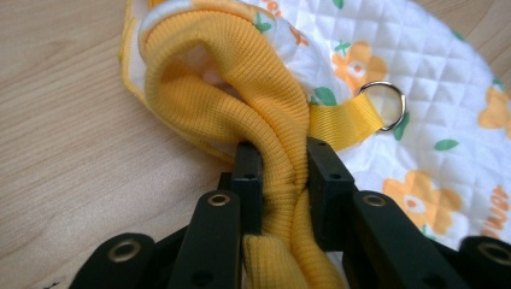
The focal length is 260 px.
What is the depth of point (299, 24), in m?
0.12
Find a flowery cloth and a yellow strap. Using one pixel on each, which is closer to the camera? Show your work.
Flowery cloth: pixel (353, 42), depth ~ 12.0 cm
Yellow strap: pixel (342, 124), depth ~ 10.0 cm
Comparison: 10.0 < 12.0
Closer to the camera: yellow strap
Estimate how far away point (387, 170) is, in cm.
10.0
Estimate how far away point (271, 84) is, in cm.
8.5
